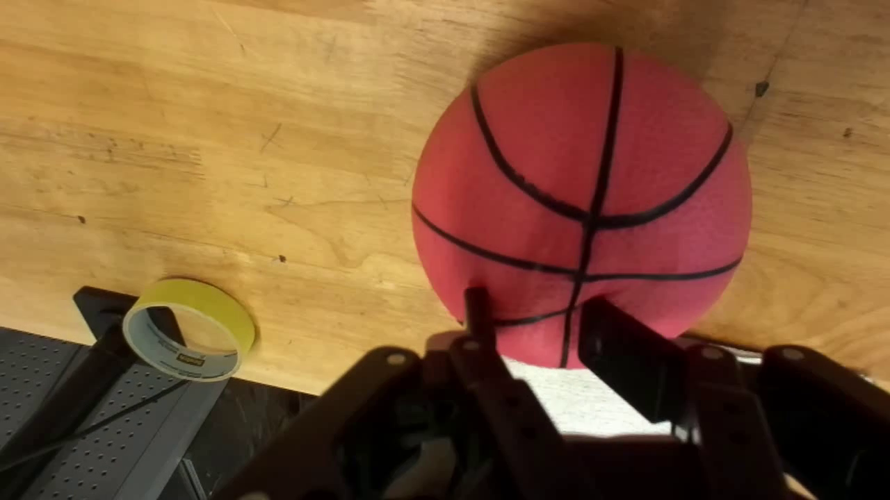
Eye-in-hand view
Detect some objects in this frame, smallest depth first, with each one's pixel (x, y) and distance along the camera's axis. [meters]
red basketball: [567, 176], 0.145 m
yellow tape roll: [222, 312], 0.348 m
gray perforated metal panel: [134, 456], 0.940 m

